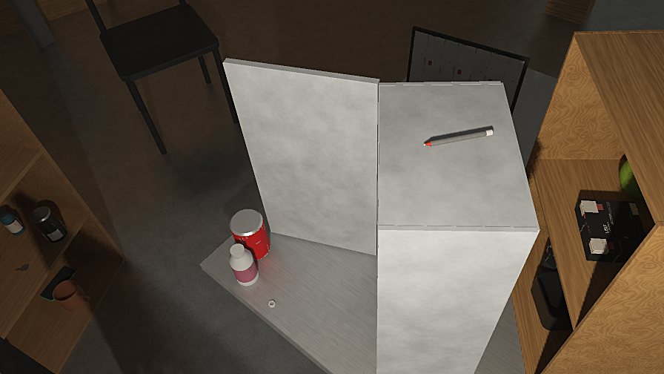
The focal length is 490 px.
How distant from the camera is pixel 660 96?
615 mm

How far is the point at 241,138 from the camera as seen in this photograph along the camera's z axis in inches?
93.28

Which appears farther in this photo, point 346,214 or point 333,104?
point 346,214

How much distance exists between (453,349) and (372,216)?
11.95 inches

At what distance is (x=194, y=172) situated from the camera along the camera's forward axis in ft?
7.370

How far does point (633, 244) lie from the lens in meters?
0.752

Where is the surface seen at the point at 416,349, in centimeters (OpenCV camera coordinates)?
(14.6, 27.9, 84.1)

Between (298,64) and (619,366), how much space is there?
2.252 m

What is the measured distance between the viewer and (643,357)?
752 mm

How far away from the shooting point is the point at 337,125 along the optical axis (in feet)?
2.731

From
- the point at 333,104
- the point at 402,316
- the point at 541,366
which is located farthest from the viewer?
the point at 541,366

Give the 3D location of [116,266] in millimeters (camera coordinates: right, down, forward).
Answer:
(-854, 313, 1933)

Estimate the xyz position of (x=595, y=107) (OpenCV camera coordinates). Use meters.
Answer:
(0.438, -0.133, 0.811)

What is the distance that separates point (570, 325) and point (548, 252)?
0.149 m

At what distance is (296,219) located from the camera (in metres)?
1.102

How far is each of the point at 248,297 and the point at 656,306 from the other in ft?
2.479

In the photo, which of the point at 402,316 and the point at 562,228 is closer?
the point at 402,316

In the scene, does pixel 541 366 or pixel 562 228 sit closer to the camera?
pixel 562 228

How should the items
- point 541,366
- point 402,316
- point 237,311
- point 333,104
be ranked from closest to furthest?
point 402,316 → point 333,104 → point 541,366 → point 237,311

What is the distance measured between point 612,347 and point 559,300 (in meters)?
0.289

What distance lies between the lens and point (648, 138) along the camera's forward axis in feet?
1.875

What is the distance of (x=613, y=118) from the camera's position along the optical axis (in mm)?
596

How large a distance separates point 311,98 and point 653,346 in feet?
2.103
